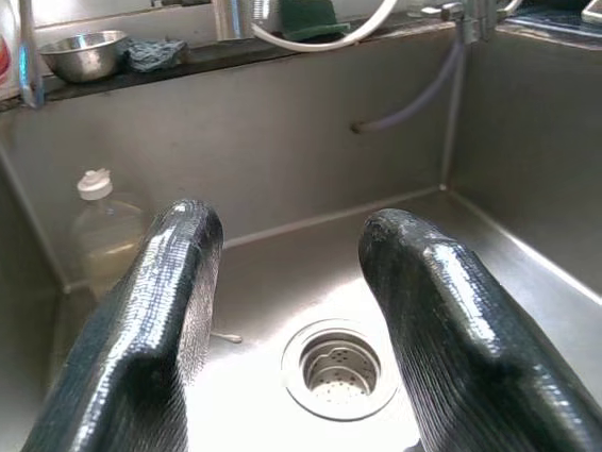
The drain near 338,380 has a width of 103 mm.
Between the drain near 338,380 and the green sponge near 307,18, the one that lies farther from the camera is the green sponge.
